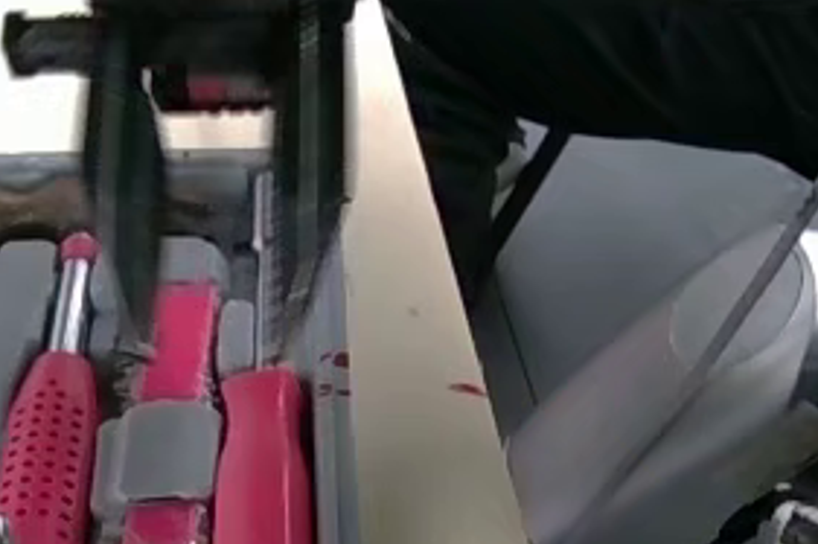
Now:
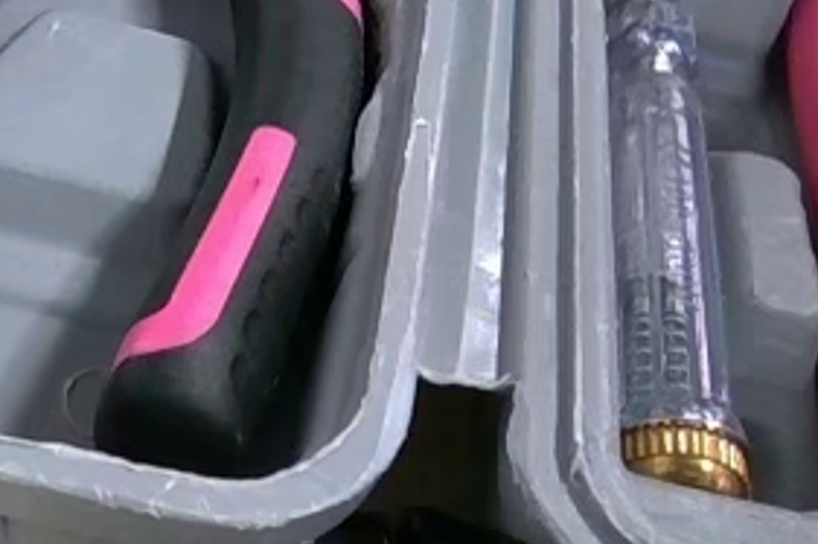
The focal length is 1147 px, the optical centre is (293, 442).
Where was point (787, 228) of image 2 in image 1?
out of view
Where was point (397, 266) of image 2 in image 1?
out of view
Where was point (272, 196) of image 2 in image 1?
out of view
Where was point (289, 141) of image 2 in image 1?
out of view
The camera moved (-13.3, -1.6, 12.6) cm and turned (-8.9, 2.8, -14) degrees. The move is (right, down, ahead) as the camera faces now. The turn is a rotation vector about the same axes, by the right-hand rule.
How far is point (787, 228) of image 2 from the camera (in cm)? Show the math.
Same point in image 1: out of view, so can't triangulate
Depth ≈ 11.7 cm
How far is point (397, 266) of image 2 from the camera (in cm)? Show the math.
Same point in image 1: out of view, so can't triangulate
Depth ≈ 9.0 cm
